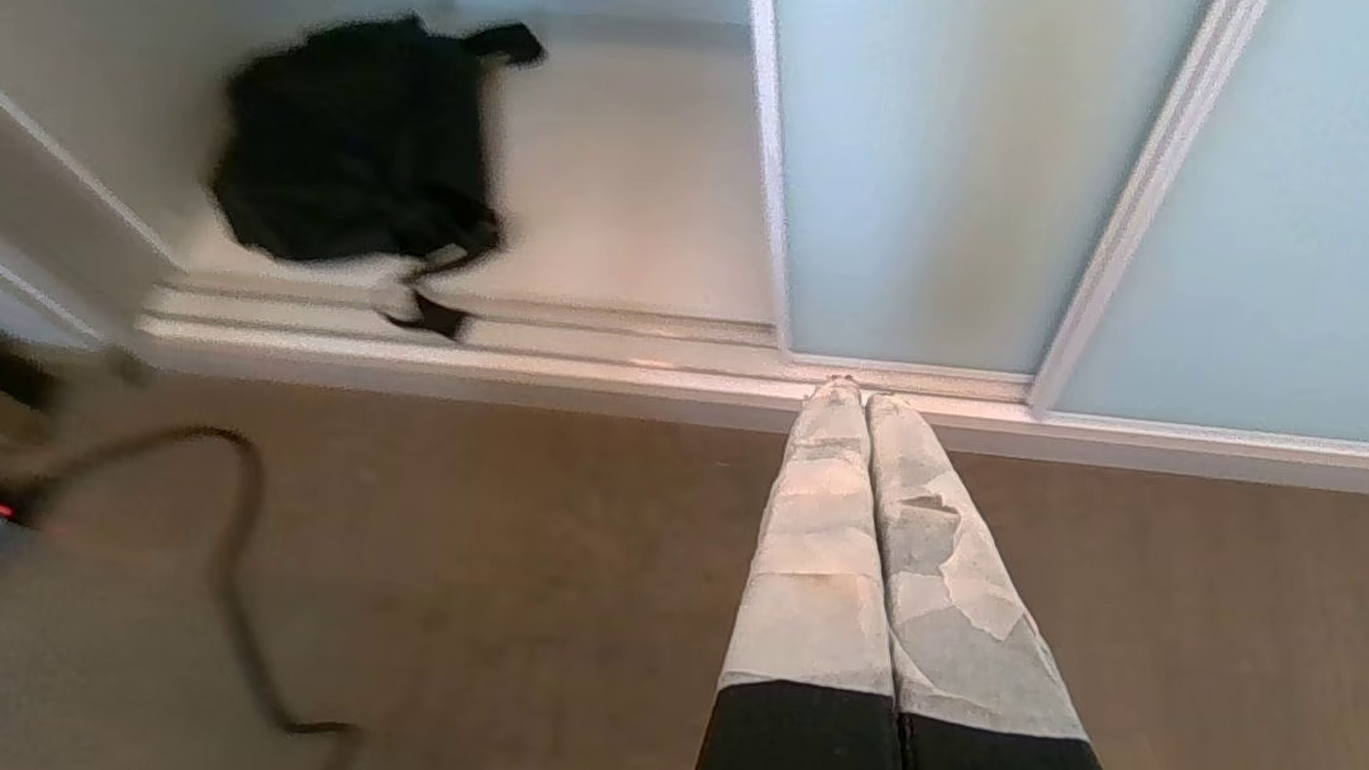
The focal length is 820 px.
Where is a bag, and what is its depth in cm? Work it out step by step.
Location: (351, 139)
Opposite edges: (226, 124), (493, 183)
Span in pixels = √((493 - 226)² + (183 - 124)²) = 273 px
Real span ≈ 32.3 cm
Depth = focal length × real span / span in pixels = 820 × 32.3 / 273 = 97.0 cm
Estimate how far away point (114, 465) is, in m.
0.973
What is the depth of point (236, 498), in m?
0.953
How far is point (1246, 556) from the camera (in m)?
0.917
